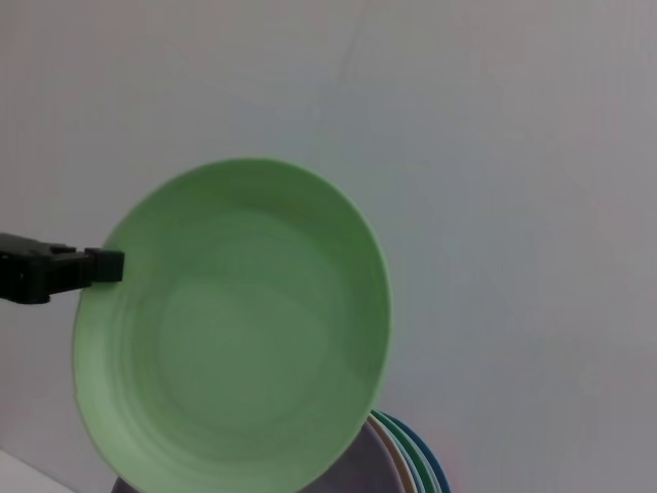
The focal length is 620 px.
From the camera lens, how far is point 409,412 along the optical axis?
57.9 cm

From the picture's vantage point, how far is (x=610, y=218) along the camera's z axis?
56.7 cm

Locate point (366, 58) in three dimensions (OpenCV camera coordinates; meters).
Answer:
(0.035, -0.212, 0.697)

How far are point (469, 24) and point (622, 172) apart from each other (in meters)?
0.226

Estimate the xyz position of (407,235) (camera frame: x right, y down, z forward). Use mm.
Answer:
(72, -12, 627)

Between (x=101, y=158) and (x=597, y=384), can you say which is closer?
(x=597, y=384)

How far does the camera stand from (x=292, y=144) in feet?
2.294

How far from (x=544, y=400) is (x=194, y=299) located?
0.343 metres

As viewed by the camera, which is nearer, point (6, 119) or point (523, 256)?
point (523, 256)

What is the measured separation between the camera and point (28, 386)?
671 millimetres

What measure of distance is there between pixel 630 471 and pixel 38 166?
0.715 metres

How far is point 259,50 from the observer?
73.6 centimetres

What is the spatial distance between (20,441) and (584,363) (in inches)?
22.40

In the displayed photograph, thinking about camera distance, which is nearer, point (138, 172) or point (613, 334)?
point (613, 334)

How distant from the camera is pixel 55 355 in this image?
2.194ft

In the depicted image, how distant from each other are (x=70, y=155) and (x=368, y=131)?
36.7 cm

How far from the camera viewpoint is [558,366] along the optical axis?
21.59 inches

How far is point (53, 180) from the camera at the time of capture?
75.7 cm

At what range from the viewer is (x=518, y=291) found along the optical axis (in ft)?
1.892

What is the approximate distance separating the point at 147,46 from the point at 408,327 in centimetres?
47.1

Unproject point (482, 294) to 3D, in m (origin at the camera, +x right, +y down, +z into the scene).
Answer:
(0.139, 0.044, 0.586)
